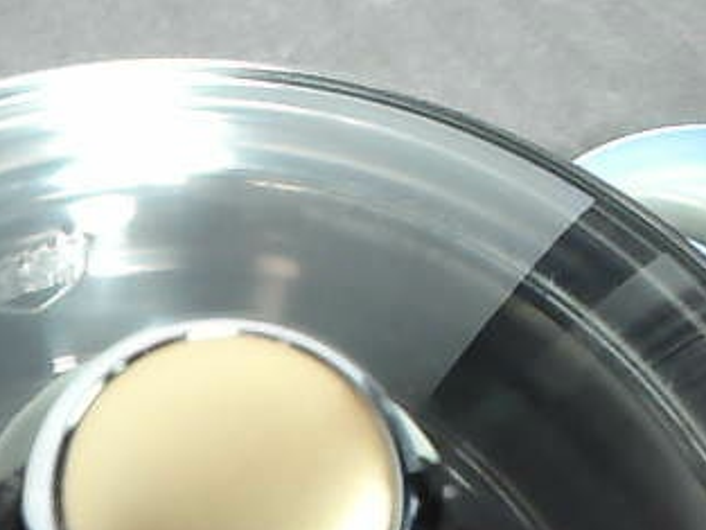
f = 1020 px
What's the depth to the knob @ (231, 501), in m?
0.102 m
